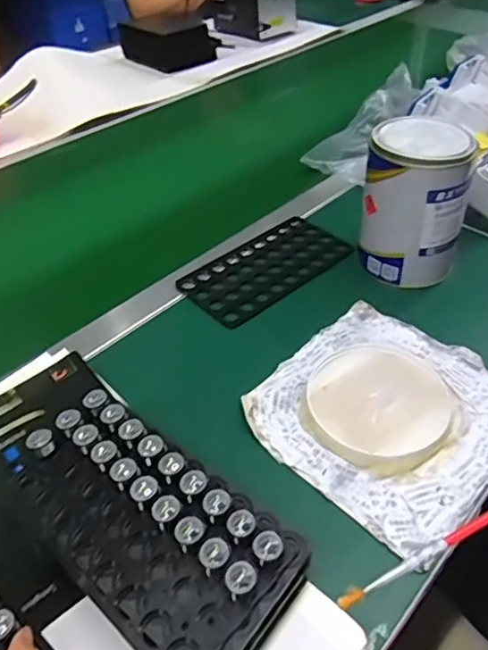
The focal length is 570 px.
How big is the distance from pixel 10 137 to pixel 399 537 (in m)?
0.881

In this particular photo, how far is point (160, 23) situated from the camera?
1499mm

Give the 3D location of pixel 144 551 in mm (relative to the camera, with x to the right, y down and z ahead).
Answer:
(-62, 141, 379)

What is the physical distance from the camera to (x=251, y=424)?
495mm

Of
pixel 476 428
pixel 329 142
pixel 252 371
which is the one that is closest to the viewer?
pixel 476 428

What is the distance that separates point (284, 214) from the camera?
766 mm

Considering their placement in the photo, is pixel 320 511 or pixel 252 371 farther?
pixel 252 371

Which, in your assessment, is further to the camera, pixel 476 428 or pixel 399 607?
pixel 476 428

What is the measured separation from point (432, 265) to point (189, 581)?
39.4 cm

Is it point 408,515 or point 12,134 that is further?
point 12,134

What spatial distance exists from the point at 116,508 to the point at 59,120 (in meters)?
0.813

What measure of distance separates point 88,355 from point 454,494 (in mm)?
343

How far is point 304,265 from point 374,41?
1084 millimetres

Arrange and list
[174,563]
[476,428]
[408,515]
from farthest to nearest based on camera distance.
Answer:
1. [476,428]
2. [408,515]
3. [174,563]

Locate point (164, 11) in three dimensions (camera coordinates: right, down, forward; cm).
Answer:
(-21.0, -83.6, 146.1)

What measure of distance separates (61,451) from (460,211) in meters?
0.433

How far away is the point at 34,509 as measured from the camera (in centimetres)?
40.1

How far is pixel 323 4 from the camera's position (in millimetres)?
1606

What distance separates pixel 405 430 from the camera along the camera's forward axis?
47.7 cm

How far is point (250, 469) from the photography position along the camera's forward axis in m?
0.472

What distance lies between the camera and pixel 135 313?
611 mm

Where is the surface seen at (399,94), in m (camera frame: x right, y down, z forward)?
(0.240, -0.356, 0.847)

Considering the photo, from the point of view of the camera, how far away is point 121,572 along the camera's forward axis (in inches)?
14.49
